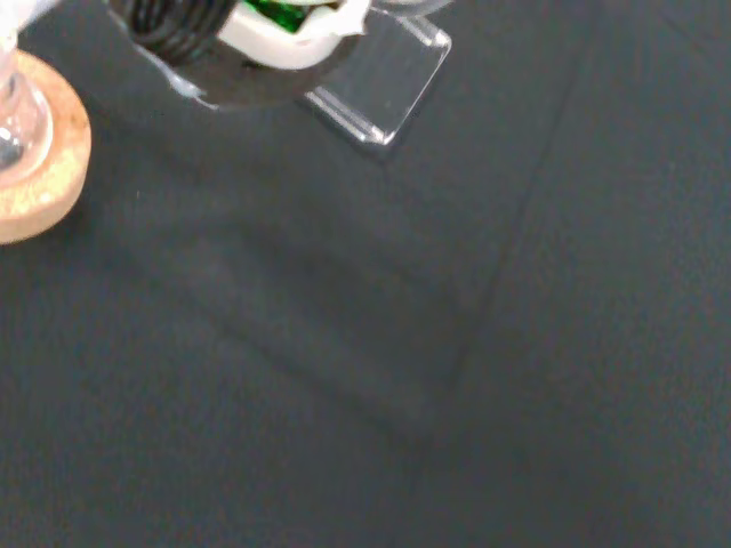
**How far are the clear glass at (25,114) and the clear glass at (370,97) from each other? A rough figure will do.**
0.19 m

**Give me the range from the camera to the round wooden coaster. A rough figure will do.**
0.27 m

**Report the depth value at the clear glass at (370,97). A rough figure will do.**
0.40 m

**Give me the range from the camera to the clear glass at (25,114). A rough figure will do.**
0.27 m

